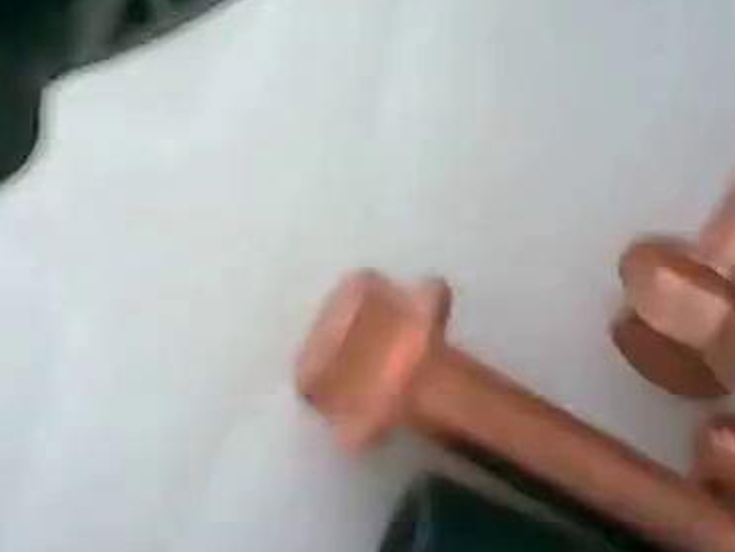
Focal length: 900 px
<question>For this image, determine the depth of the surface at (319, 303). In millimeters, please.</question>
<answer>approx. 221 mm</answer>
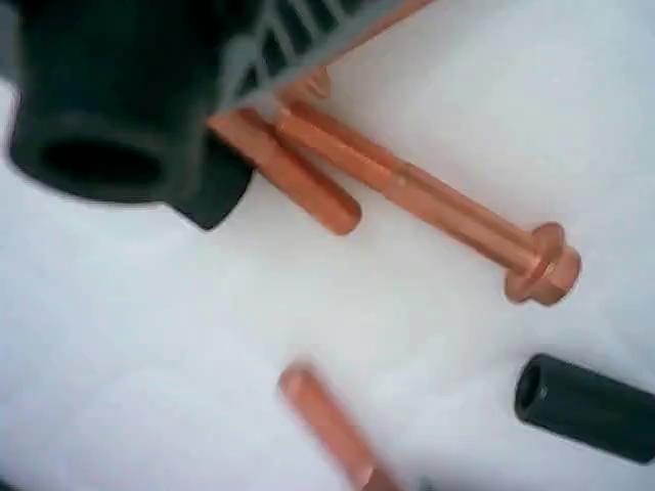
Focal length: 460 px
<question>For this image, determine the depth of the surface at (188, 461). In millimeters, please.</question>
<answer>approx. 170 mm</answer>
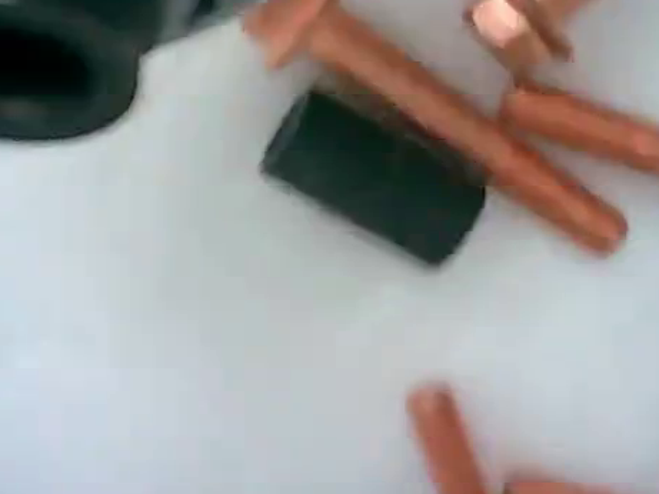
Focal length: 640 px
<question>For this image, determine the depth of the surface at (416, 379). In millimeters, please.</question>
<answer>approx. 240 mm</answer>
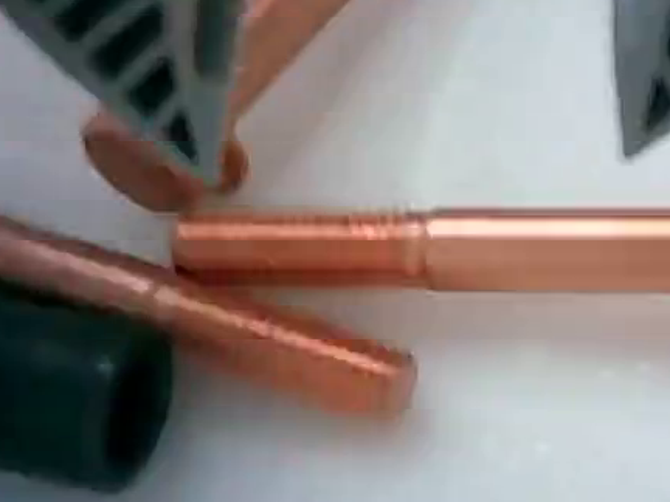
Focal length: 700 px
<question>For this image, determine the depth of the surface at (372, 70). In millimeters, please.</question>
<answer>approx. 167 mm</answer>
